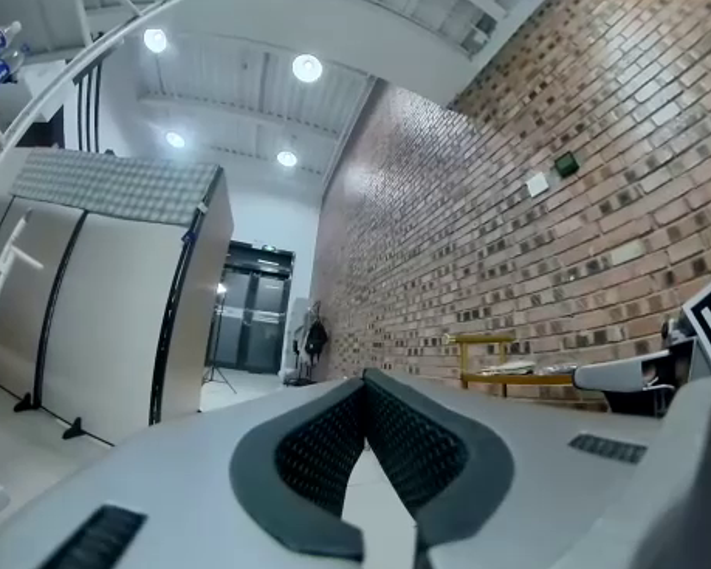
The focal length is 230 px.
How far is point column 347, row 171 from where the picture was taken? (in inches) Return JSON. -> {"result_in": 168.5}
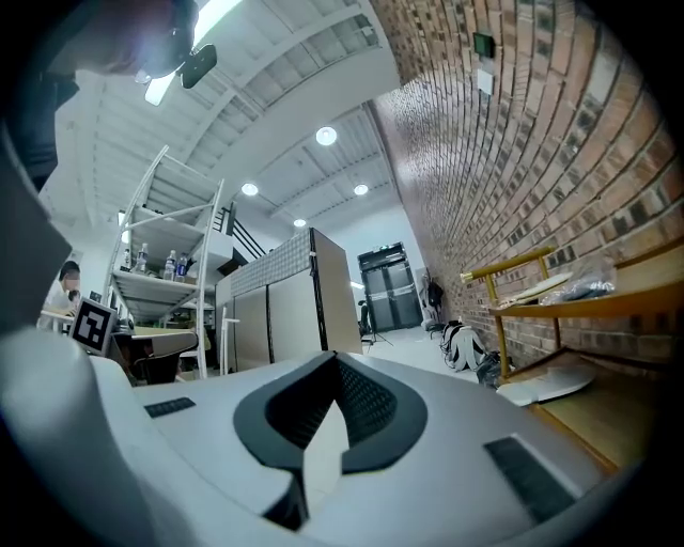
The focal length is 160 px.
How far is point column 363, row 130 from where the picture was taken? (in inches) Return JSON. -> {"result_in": 152.1}
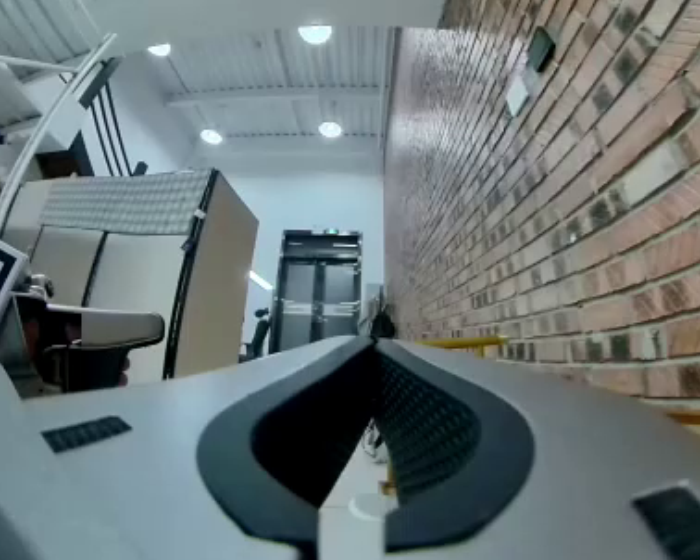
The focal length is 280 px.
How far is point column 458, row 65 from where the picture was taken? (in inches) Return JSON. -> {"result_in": 37.7}
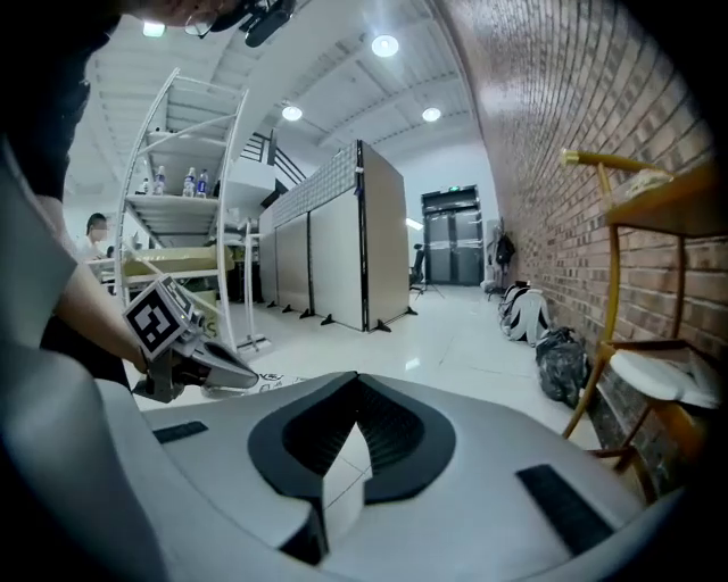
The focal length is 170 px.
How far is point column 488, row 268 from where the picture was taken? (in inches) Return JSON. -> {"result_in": 146.3}
